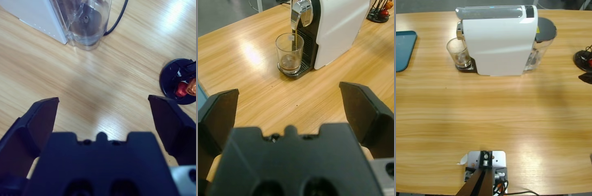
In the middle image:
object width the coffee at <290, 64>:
2.2 inches.
